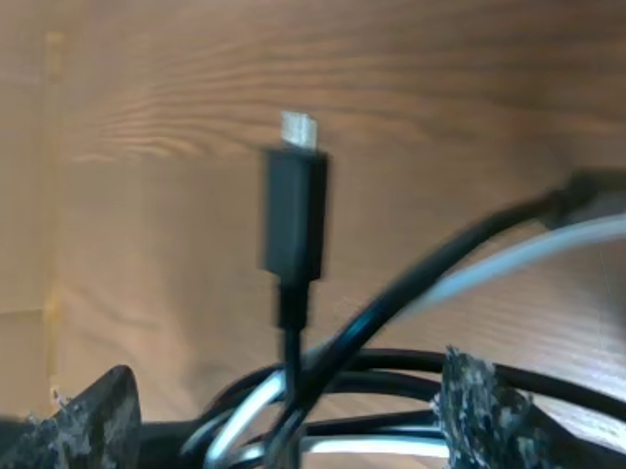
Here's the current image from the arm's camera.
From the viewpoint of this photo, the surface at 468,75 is 27.1 centimeters away.
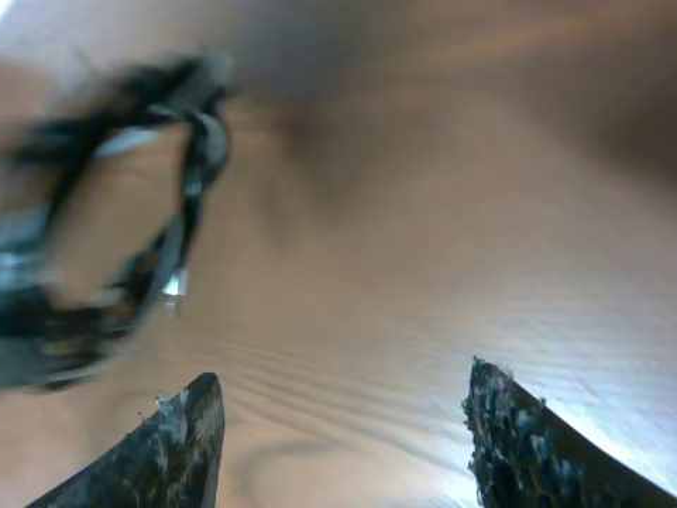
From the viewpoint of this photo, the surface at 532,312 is 18.5 centimeters away.
